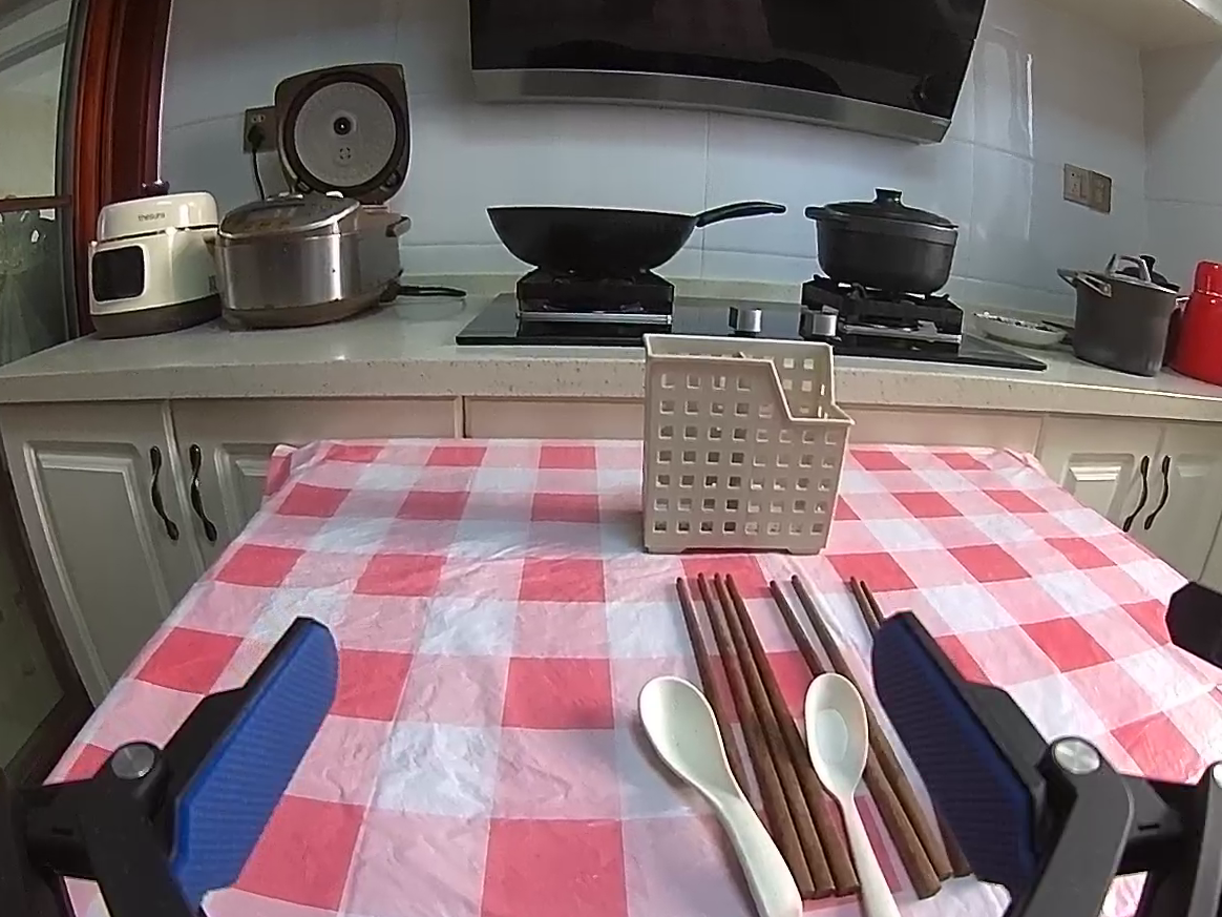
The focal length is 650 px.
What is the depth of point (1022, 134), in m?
1.136
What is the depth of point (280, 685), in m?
0.090
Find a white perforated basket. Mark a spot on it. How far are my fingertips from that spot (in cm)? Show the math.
Where the fingertips would meet: at (605, 610), depth ≈ 13.1 cm
White perforated basket: at (745, 430), depth ≈ 43.7 cm
Forward = object depth - fingertip depth = 43.7 - 13.1 = 30.6 cm
Right of the fingertips ≈ 9.5 cm
Down from the fingertips ≈ -4.2 cm
Distance = sqrt(forward^2 + right^2 + down^2) = sqrt(30.6^2 + 9.5^2 + (-4.2)^2) = 32.3 cm
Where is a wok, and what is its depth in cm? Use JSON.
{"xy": [583, 241], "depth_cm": 82.3}
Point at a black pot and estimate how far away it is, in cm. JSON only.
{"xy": [891, 245], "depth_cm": 84.3}
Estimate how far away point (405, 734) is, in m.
0.288
